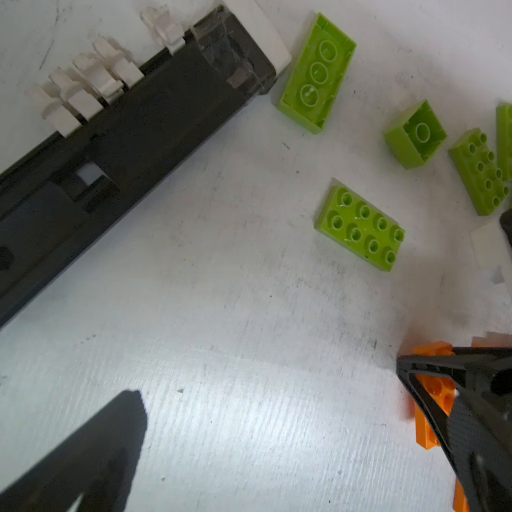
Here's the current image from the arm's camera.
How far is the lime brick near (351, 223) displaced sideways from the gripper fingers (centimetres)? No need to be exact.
right: 4 cm

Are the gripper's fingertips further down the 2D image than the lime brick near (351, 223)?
yes

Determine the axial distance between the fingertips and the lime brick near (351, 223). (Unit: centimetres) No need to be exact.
13 cm

